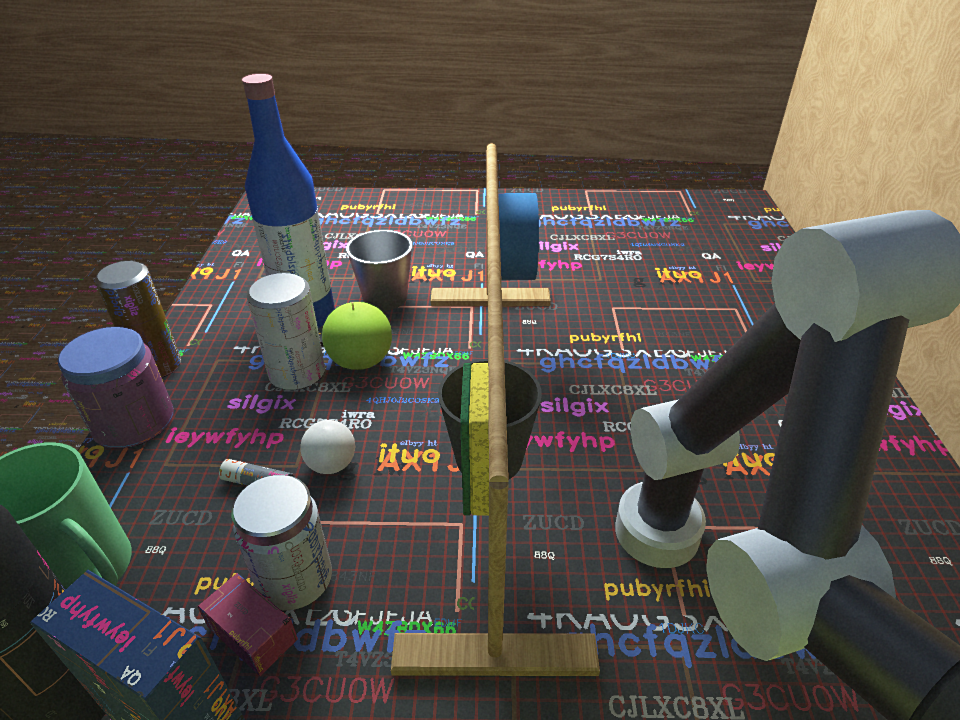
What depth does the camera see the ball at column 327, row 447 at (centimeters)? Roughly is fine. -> Measured from the camera, the ball at column 327, row 447 is 64 cm away.
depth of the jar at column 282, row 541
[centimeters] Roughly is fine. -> The jar at column 282, row 541 appears at a camera distance of 50 cm.
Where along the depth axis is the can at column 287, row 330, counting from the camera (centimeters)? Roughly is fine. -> The distance from the camera to the can at column 287, row 330 is 71 cm.
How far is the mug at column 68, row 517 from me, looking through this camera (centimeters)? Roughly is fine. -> The range from the camera to the mug at column 68, row 517 is 52 cm.
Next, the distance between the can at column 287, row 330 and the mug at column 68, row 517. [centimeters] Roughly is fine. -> The distance of the can at column 287, row 330 from the mug at column 68, row 517 is about 27 cm.
